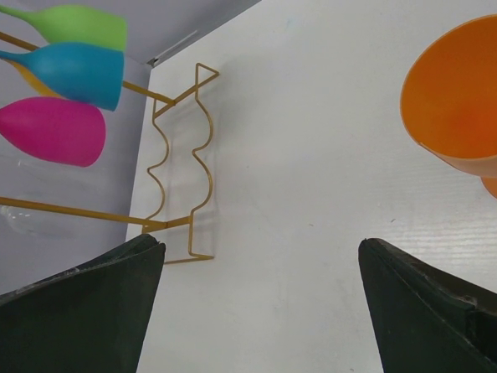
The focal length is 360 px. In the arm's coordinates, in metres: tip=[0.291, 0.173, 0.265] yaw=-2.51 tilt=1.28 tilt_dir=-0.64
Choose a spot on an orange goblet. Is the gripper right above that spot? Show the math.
Orange goblet: pixel (489, 91)
Spot straight below the gripper: (460, 277)
Gap right in the picture ≈ 0.066 m
Gap up in the picture ≈ 0.116 m
Picture right, in the arm's axes = (cos(yaw), sin(yaw)) = (cos(-2.51), sin(-2.51)) = (-0.807, -0.590)
Picture up, in the arm's axes = (-sin(yaw), cos(yaw)) = (0.590, -0.807)
Move = gap right · picture right + gap up · picture up = 0.066 · (-0.807, -0.590) + 0.116 · (0.590, -0.807) = (0.015, -0.133) m
Goal = tip + move = (0.291, 0.173) + (0.015, -0.133) = (0.306, 0.040) m
Length of the move = √(0.015² + (-0.133)²) = 0.134 m
Lined up (within 0.02 m)? 0.134 ≥ 0.02, so no
